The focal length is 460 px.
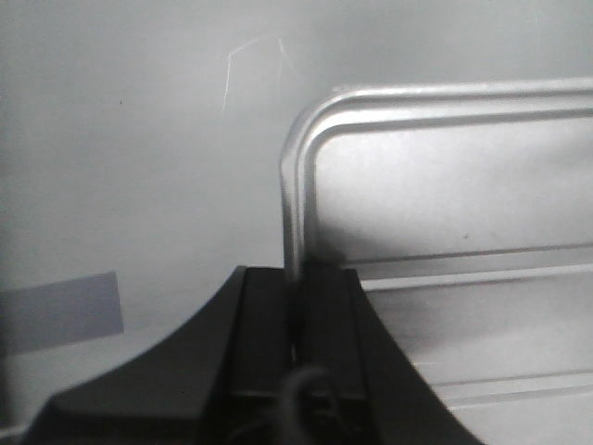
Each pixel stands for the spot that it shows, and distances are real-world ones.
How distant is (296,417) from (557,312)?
116mm

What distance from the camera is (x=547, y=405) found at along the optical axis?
207 millimetres

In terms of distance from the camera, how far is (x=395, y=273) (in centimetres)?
13.4

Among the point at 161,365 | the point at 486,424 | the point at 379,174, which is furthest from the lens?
the point at 486,424

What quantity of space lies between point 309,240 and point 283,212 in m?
0.013

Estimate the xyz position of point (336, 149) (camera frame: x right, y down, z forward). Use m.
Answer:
(0.014, -0.015, 0.126)

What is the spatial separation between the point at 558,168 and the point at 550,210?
0.042 feet

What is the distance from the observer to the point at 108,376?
0.217ft

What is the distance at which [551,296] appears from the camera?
0.486 feet

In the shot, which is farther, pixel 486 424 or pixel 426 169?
pixel 486 424

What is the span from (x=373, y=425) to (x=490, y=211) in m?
0.090

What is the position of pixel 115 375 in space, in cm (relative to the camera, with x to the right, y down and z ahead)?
(-2.5, 2.5, 6.7)

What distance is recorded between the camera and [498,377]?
0.491 feet

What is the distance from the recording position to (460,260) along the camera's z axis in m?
0.136

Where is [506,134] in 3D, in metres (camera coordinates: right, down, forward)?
(0.063, -0.019, 0.131)

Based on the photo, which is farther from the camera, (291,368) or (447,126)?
(447,126)

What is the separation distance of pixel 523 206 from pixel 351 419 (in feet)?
0.304

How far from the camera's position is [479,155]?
0.131 metres

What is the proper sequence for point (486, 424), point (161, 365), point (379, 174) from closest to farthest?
point (161, 365), point (379, 174), point (486, 424)

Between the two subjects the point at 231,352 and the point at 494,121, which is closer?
the point at 231,352

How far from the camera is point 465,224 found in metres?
0.134

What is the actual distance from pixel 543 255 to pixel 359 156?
0.064 metres

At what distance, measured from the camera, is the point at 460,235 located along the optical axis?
5.29 inches
